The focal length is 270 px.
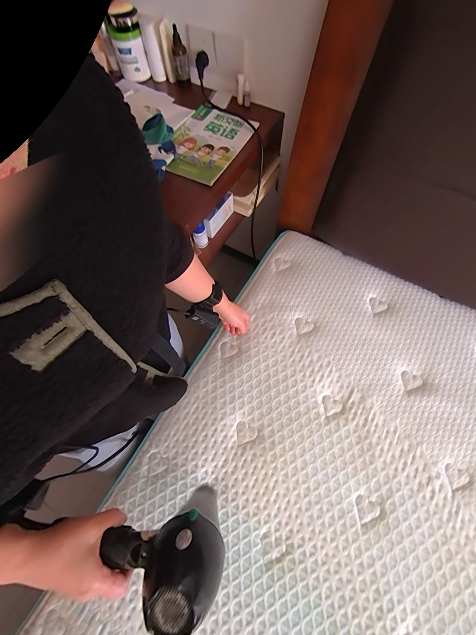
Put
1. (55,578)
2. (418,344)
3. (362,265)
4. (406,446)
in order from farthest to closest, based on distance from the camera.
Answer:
(362,265)
(418,344)
(406,446)
(55,578)

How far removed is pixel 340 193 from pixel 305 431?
610 millimetres

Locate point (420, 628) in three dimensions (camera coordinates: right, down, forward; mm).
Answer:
(327, 556, 482)

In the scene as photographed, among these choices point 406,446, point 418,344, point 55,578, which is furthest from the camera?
point 418,344

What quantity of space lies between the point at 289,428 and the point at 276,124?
837 mm

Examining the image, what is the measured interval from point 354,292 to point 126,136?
2.215 ft

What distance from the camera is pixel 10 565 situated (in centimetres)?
27.0

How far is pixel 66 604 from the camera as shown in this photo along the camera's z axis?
50.7 cm

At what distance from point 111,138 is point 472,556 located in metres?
0.88

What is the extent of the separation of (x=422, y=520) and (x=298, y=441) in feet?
0.92

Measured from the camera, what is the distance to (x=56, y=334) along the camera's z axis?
8.48 inches

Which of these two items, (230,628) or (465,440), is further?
(465,440)

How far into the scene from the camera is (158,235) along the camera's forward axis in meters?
0.27

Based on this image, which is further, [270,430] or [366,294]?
[366,294]

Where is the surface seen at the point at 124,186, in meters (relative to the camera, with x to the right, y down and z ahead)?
(-0.098, -0.113, 0.233)

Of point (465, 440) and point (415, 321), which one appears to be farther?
point (415, 321)

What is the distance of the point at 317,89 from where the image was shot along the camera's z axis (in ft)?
1.87

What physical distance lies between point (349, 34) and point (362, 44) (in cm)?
3.2

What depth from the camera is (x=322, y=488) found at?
56.8 cm

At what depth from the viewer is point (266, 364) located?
0.68 meters

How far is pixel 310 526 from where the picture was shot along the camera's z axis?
1.779 ft

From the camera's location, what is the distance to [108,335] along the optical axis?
0.25 metres

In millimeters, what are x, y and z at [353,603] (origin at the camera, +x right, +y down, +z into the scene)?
(214, 527, 497)
